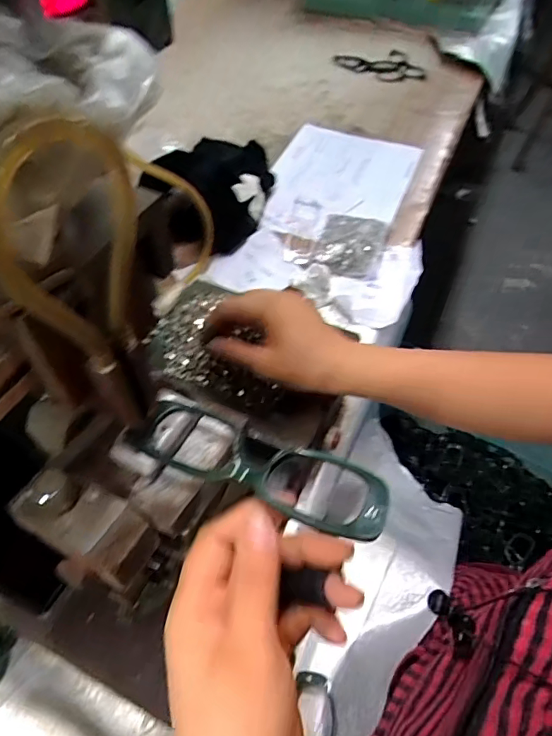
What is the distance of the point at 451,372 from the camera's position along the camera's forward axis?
411mm

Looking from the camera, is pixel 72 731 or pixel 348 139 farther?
pixel 348 139

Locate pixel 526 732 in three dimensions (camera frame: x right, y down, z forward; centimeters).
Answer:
(11.5, 16.7, 22.7)

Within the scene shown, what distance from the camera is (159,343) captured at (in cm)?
51.9

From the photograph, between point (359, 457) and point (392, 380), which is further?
point (359, 457)

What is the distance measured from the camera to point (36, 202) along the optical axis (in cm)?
15.3

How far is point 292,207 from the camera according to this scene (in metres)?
1.008

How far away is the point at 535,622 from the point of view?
0.269m

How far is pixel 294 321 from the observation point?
16.30 inches

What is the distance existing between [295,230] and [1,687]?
790 mm

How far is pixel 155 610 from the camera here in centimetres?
37.4

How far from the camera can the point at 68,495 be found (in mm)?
255

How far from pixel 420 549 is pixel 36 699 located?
0.426 metres

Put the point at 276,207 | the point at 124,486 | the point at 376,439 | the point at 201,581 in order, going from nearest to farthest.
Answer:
the point at 201,581 < the point at 124,486 < the point at 376,439 < the point at 276,207

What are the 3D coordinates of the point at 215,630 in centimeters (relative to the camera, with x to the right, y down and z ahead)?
(-2.7, 11.7, 22.1)

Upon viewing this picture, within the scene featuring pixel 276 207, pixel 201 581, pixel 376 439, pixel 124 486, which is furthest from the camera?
pixel 276 207

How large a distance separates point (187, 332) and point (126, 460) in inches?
10.63

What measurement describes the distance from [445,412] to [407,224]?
561 millimetres

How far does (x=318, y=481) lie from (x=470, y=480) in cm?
79.9

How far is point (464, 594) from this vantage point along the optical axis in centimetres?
53.5

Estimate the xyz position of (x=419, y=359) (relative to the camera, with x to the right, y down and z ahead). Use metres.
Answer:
(0.122, -0.007, 0.424)

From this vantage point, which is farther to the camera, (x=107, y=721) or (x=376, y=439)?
(x=376, y=439)
